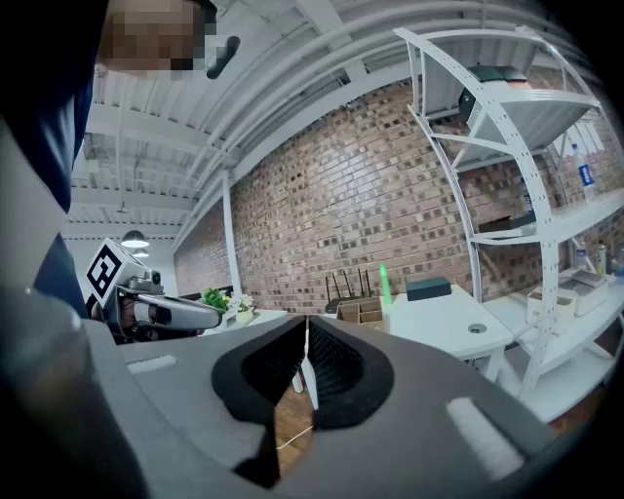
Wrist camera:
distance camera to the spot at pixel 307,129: 116.5 centimetres.
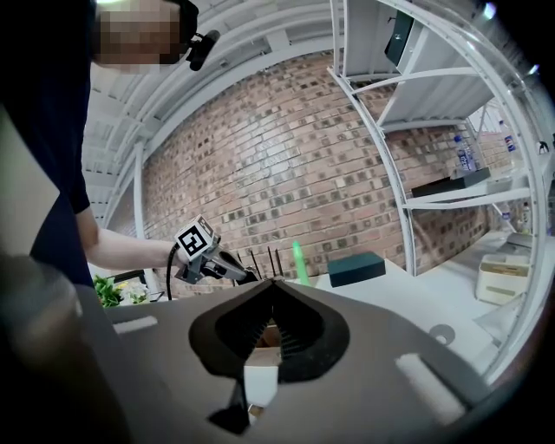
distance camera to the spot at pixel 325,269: 64.0 centimetres.
